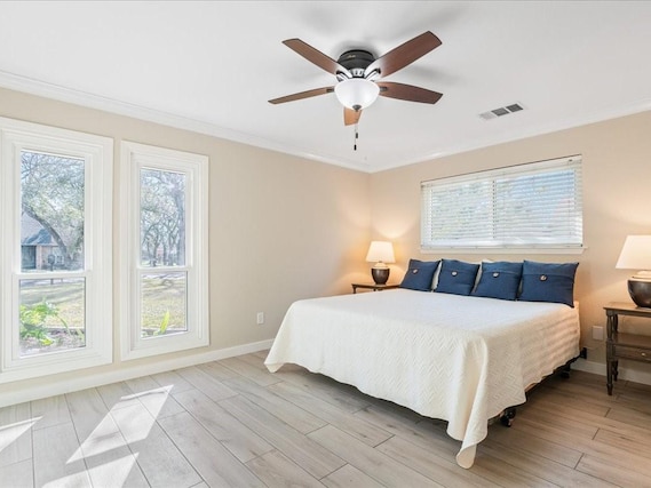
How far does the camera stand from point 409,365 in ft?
7.61

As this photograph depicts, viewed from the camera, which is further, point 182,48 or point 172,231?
point 172,231

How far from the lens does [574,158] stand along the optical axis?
3.44m

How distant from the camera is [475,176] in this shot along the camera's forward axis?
4.25m

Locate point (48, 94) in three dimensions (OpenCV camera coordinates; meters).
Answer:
(-2.22, -1.21, 2.97)

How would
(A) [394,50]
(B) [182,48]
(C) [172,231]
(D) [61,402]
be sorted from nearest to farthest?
(A) [394,50] < (B) [182,48] < (D) [61,402] < (C) [172,231]

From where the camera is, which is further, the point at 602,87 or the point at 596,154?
the point at 596,154

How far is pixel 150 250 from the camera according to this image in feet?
11.6

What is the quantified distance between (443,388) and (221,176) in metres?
3.06

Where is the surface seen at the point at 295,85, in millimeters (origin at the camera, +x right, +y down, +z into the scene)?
(-232, -1270, 2857)

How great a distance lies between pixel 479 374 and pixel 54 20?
10.4 ft

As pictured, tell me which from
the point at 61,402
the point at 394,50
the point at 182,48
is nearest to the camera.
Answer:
the point at 394,50

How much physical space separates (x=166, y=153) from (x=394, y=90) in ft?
7.71

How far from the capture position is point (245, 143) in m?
4.15

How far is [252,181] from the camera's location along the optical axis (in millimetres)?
4207

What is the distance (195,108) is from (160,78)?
0.58 m

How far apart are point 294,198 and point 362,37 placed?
2.58 meters

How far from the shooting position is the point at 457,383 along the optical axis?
2011 millimetres

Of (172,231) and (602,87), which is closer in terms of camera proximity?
(602,87)

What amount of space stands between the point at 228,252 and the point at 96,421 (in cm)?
193

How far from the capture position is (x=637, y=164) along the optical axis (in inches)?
121

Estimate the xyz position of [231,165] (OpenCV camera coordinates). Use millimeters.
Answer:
(-1045, -885, 4046)

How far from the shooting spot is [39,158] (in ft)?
9.84
